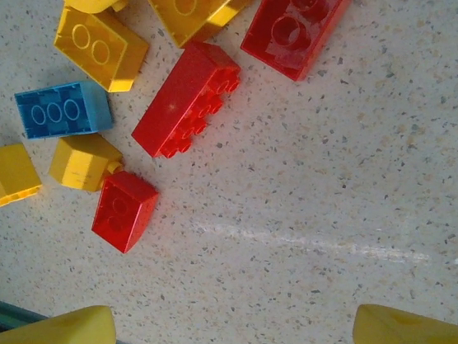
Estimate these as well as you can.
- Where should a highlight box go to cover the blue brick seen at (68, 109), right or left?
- Left.
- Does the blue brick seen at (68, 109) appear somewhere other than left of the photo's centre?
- No.
